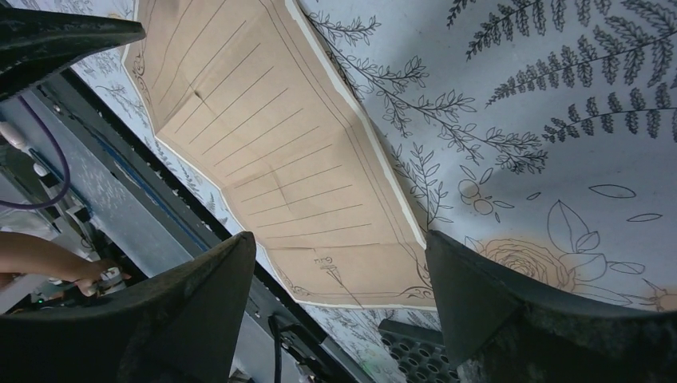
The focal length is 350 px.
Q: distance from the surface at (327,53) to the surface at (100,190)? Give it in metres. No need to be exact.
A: 0.56 metres
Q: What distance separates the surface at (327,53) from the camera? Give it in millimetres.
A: 150 millimetres
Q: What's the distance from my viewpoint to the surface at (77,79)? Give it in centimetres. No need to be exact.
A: 35 centimetres
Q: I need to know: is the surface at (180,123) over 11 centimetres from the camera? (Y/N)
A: Y
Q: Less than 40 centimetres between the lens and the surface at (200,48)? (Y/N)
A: Y
